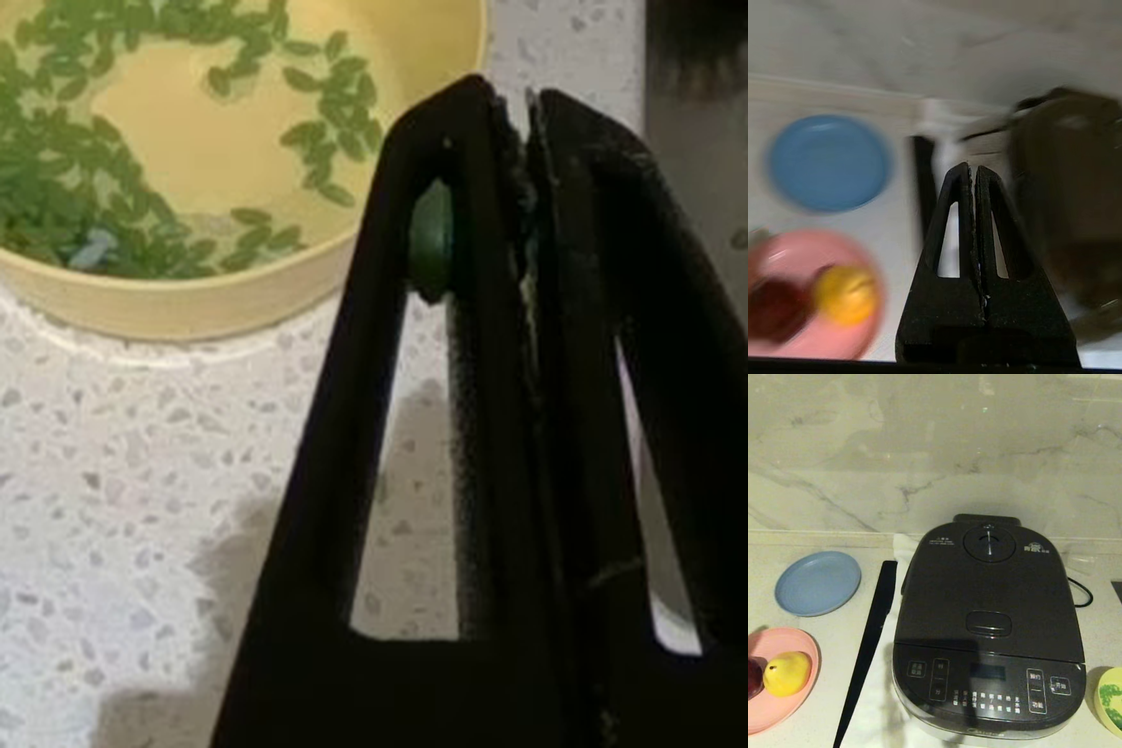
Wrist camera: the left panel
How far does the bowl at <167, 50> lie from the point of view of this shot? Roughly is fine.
32 cm, roughly.
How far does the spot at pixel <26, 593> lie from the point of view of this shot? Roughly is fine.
29 cm, roughly.
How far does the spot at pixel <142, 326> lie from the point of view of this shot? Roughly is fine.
29 cm, roughly.
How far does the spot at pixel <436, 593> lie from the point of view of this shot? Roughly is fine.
29 cm, roughly.
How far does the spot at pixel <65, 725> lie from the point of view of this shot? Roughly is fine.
28 cm, roughly.
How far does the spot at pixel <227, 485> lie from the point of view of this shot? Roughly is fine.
30 cm, roughly.
